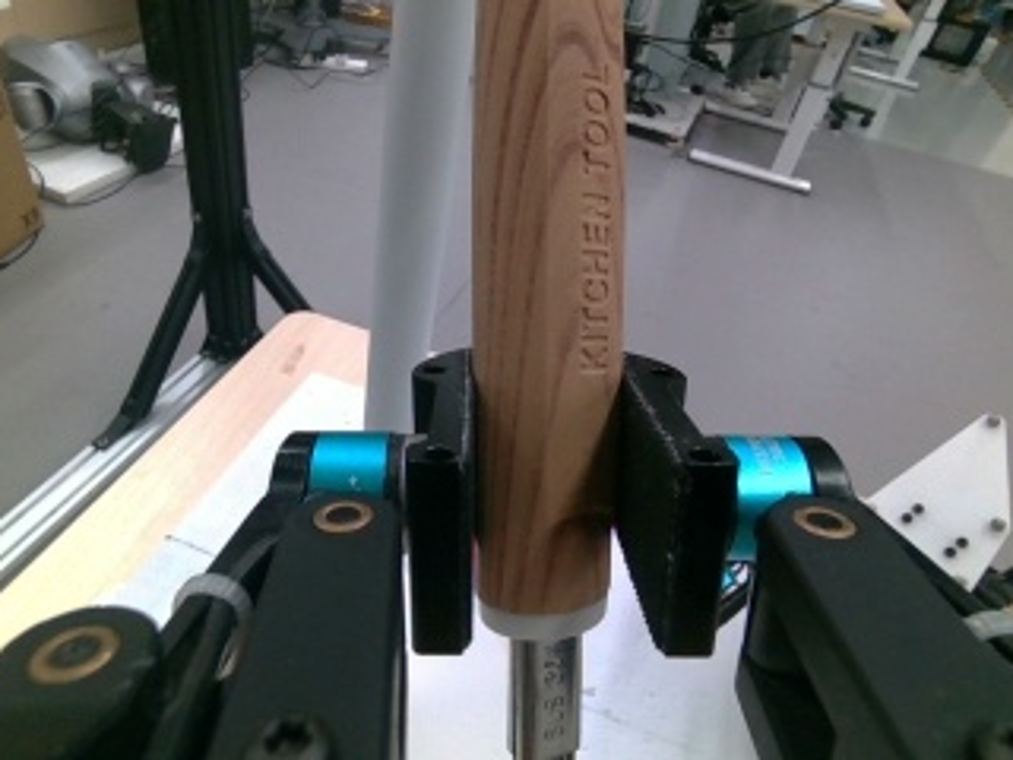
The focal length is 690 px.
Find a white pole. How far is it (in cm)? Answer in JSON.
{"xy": [419, 213], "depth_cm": 17.5}
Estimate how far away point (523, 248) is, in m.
0.089
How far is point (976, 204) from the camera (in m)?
2.798
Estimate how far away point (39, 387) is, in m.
1.362
